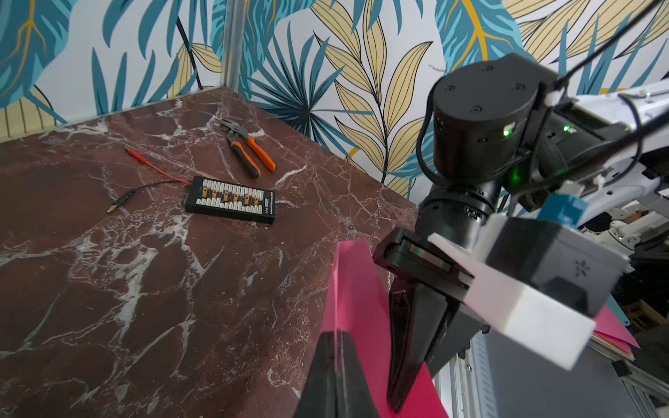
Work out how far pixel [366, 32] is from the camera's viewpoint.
Pixel [366, 32] sits about 57.7 centimetres away.
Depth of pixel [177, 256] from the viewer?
Maybe 33.4 centimetres.
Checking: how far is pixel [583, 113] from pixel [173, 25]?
Best guess: 72.6 centimetres.
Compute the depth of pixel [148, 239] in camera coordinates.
33.4 centimetres.
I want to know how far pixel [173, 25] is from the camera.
Its depth is about 52.1 centimetres.
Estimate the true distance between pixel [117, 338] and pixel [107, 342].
Approximately 0.8 centimetres.
